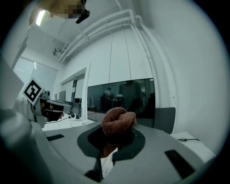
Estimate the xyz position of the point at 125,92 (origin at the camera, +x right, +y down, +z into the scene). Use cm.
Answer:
(8.3, 0.0, 38.0)

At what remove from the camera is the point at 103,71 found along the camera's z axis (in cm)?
84.9

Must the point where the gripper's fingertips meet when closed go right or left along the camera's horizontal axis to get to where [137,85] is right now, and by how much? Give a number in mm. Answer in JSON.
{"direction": "right", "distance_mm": 164}

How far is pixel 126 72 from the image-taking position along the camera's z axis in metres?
0.680

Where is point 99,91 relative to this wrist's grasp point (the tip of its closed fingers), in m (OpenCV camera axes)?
(-0.123, -0.060, 0.381)

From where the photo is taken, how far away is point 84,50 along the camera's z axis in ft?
4.566

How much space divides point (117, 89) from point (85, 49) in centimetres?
192.5

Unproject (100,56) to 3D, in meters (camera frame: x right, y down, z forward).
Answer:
(-0.272, -0.727, 0.964)

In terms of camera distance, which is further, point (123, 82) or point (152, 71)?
point (152, 71)

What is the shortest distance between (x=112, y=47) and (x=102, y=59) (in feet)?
1.044

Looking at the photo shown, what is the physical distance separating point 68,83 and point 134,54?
2.349m

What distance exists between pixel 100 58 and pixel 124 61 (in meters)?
0.509

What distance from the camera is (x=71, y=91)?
148.0 centimetres

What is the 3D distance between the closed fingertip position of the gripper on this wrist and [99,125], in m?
0.033

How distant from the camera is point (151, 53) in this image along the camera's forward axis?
56.3 cm

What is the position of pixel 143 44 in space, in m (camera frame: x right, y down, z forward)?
(0.386, -0.633, 0.535)

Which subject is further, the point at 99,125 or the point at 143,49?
the point at 143,49

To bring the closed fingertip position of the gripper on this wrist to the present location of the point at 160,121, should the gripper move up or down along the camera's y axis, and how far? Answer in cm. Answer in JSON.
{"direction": "down", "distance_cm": 17.8}

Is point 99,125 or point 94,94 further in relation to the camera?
point 94,94

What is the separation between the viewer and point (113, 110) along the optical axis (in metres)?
0.089

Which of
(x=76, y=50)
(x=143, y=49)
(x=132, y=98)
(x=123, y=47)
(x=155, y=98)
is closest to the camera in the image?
(x=132, y=98)

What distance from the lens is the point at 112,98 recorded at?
16.59 inches

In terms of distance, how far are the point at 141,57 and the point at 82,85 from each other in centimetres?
140.9

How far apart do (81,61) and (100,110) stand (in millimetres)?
1583

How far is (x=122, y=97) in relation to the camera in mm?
387

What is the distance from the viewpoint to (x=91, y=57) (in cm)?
111.0

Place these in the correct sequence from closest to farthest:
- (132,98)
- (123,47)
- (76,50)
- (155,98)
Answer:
(132,98)
(155,98)
(123,47)
(76,50)
